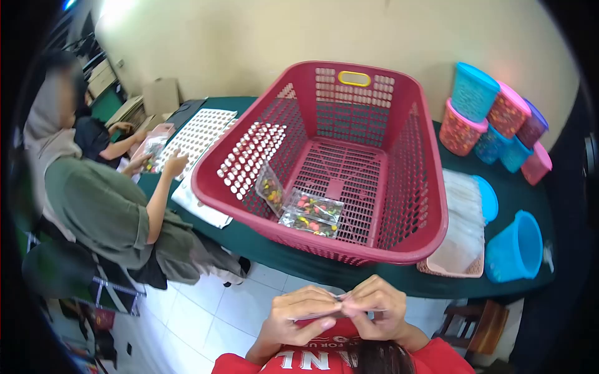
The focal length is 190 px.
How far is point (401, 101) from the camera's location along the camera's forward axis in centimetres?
51.0

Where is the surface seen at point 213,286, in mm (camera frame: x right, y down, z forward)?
(-642, 747, 1102)

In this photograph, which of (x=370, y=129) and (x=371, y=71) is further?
(x=370, y=129)

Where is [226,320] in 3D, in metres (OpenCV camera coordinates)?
(-0.553, 0.996, 1.008)

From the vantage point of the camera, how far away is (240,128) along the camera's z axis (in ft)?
1.31

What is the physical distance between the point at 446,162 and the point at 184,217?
3.825 ft

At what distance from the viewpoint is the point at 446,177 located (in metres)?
0.45

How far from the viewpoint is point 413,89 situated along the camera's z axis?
0.43m

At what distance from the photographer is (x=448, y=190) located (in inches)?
17.14

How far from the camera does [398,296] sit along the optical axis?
0.16 m

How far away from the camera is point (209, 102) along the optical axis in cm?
105.4

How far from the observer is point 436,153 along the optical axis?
0.29 meters

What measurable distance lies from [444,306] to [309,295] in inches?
54.41

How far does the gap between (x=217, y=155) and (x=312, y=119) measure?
0.44 metres

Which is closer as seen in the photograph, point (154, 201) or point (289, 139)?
point (154, 201)

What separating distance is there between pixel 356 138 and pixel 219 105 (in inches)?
32.55

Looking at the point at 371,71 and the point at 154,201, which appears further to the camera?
the point at 371,71

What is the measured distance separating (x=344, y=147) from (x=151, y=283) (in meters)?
0.85

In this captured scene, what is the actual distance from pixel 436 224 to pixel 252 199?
1.360ft

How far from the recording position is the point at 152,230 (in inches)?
13.22

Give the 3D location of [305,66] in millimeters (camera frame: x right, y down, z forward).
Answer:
(4, -363, 526)
